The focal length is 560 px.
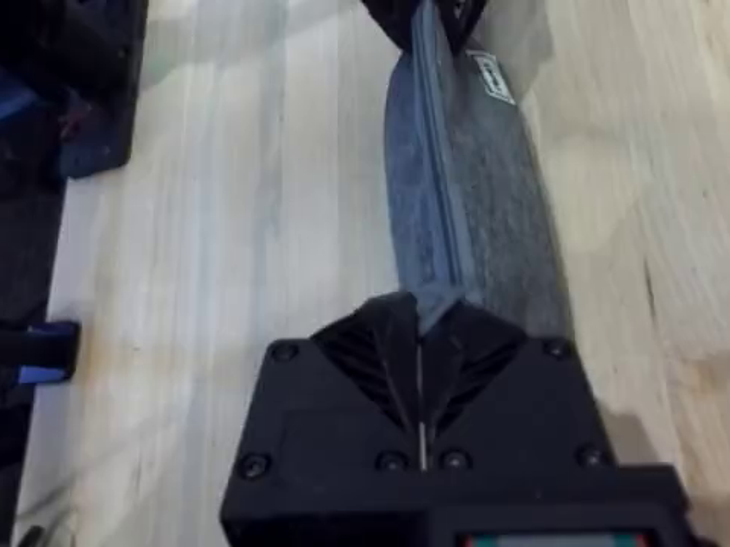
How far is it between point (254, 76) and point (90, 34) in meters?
0.14

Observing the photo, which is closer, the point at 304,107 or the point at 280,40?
the point at 304,107

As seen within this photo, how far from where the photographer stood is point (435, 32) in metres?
0.27

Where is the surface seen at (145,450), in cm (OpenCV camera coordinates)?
(-14.8, 12.0, 39.4)

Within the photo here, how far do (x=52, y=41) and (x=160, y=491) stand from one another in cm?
34.2

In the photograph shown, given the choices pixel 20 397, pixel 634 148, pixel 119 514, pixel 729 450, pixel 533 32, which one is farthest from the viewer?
pixel 20 397

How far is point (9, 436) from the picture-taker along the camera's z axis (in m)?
1.62

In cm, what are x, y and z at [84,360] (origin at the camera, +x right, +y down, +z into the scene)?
(-21.0, 6.6, 44.3)

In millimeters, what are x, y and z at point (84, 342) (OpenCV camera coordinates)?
(-213, 53, 448)

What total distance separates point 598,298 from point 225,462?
0.25 metres

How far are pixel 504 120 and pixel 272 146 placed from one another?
0.624 ft

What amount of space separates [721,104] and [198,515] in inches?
15.34

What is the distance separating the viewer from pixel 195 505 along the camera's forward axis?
36.5 centimetres

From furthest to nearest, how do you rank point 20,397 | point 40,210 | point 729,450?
point 40,210 > point 20,397 > point 729,450

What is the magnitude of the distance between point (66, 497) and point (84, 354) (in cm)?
10.1

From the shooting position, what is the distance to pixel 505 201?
257 mm

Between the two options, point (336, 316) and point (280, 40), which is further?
point (280, 40)

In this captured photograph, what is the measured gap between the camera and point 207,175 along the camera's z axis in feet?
1.43

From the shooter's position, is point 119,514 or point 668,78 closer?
point 668,78

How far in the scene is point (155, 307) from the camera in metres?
0.42

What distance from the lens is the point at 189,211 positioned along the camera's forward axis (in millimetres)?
434

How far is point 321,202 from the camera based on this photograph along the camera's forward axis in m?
0.38

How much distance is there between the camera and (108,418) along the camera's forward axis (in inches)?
16.41
